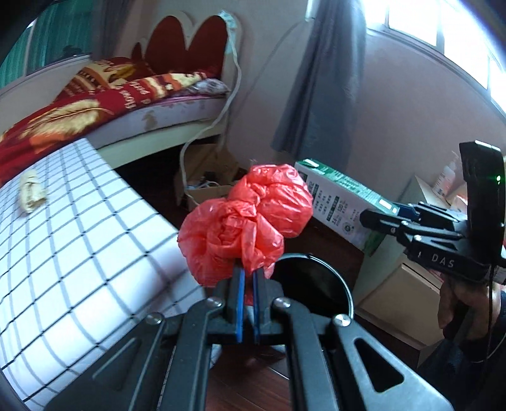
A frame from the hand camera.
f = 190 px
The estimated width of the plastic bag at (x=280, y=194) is 5.4 centimeters.
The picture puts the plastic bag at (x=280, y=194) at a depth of 12.5 centimeters.
